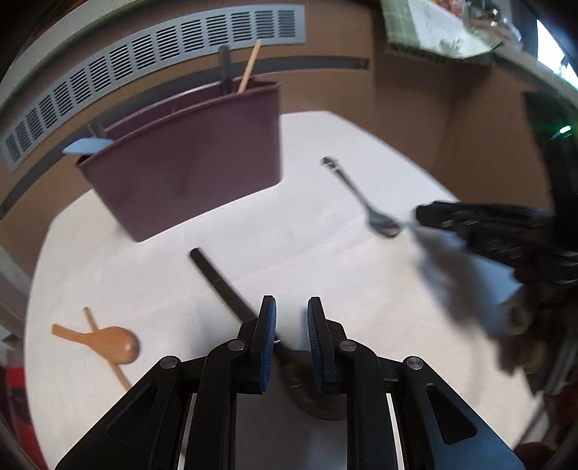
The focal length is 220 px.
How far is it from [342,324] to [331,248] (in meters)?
0.061

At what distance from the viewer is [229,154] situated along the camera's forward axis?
17.3 cm

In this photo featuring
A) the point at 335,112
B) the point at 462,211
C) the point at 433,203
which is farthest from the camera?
the point at 335,112

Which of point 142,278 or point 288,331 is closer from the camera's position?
point 288,331

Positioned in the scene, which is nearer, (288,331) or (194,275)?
(288,331)

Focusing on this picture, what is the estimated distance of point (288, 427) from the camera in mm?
93

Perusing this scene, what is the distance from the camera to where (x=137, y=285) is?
15.5 centimetres

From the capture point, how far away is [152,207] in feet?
0.554

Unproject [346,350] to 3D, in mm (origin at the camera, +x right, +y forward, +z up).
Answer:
(21, 74, -39)

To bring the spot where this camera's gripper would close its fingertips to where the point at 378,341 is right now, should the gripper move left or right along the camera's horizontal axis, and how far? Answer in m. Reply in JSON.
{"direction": "right", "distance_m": 0.056}

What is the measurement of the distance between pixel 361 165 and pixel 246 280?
0.188 m

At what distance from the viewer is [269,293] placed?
0.489 feet

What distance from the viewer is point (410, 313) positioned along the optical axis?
0.435ft

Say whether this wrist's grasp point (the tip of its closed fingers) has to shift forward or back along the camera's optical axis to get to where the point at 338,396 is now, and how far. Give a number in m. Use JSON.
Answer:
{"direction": "back", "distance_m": 0.032}

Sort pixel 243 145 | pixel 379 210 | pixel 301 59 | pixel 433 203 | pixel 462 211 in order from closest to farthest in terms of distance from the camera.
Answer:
pixel 462 211 < pixel 433 203 < pixel 243 145 < pixel 379 210 < pixel 301 59

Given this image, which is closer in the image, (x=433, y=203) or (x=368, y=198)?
(x=433, y=203)

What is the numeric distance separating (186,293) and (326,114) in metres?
0.373

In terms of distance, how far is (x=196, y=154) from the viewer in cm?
15.7

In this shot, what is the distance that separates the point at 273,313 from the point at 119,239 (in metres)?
0.200

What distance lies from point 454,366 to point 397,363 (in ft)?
0.287

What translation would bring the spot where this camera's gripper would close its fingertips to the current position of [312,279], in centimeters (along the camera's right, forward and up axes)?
(1.6, 2.4, 1.0)

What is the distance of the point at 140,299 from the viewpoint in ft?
0.480

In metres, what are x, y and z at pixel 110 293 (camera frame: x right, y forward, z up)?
(-0.162, 0.148, -0.044)

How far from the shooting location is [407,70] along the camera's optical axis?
35.8cm

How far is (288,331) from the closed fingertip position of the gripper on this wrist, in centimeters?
1.9

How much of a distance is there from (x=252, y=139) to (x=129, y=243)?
159 mm

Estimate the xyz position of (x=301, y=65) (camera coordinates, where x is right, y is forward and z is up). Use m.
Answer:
(0.021, 0.301, 0.316)
